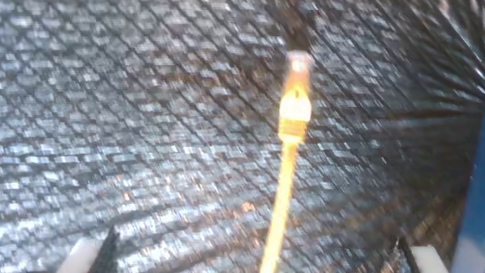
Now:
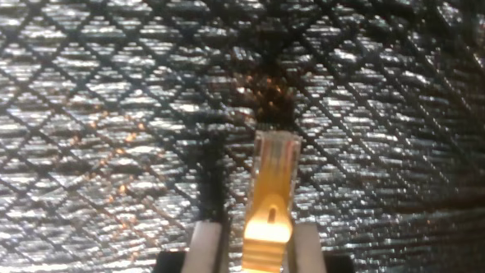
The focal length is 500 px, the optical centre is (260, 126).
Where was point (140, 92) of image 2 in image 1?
[221, 27]
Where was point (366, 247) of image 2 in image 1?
[359, 146]
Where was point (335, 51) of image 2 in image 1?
[330, 2]
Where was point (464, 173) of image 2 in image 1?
[417, 91]
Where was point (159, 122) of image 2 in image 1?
[230, 47]
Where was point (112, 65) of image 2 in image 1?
[207, 9]
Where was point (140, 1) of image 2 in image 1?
out of view
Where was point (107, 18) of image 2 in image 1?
out of view
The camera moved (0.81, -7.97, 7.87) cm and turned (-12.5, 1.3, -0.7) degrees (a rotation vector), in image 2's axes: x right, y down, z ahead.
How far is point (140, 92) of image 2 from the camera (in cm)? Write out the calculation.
Match in image 1: (221, 27)
Lens distortion: small
With the camera's turn undone = (221, 27) rotated by (12.5, -1.3, 0.7) degrees = (208, -94)
Shift in y = -94 - 92 = -186 px
Pixels from centre = -94 - 126 = -220 px
Depth = (focal length · move down - pixels from centre · move ahead) / shift = (500 · (-7.97) - (-220) · 7.87) / (-186) = (-3985 - (-1731.4)) / (-186) = -2253.6 / (-186) = 12.1 cm
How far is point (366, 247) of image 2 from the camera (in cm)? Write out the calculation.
Match in image 1: (359, 146)
Lens distortion: small
With the camera's turn undone = (359, 146) rotated by (12.5, -1.3, 0.7) degrees = (349, 37)
Shift in y = 37 - 247 = -210 px
Pixels from centre = 37 - 126 = -89 px
Depth = (focal length · move down - pixels from centre · move ahead) / shift = (500 · (-7.97) - (-89) · 7.87) / (-210) = (-3985 - (-700.43)) / (-210) = -3284.57 / (-210) = 15.6 cm
